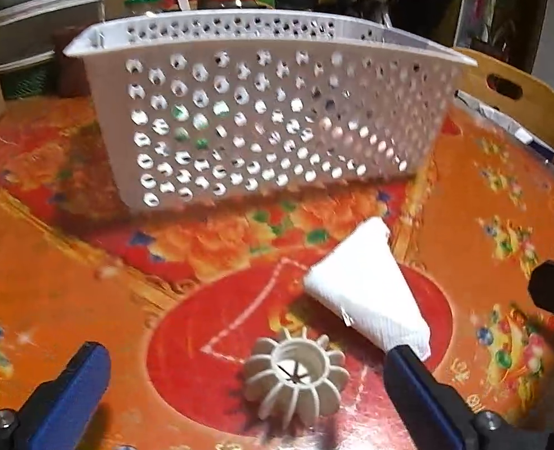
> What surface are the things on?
A shiny orange and red floral-patterned surface
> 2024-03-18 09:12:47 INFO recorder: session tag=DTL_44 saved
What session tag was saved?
DTL_44
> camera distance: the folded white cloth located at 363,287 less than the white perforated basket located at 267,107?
Yes.
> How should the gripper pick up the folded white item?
Pinch it gently across its narrower part and lift it straight up.
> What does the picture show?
A gripper's two jaws face a small pale finned plastic piece and a folded white cloth, with a perforated basket behind them on a colorful floral surface.
